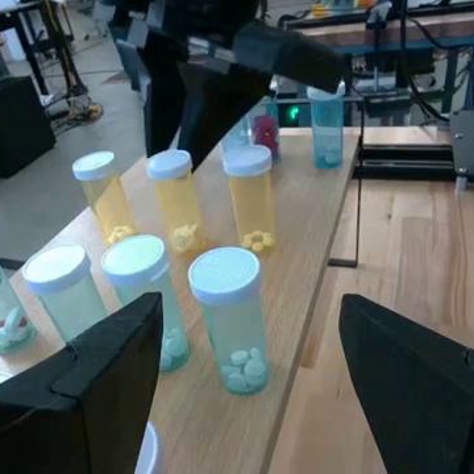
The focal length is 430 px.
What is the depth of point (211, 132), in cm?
26.7
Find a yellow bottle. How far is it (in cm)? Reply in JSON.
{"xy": [94, 169], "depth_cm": 25.5}
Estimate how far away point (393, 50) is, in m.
1.352
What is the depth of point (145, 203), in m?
0.329
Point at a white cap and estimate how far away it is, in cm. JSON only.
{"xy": [225, 269], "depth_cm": 15.4}
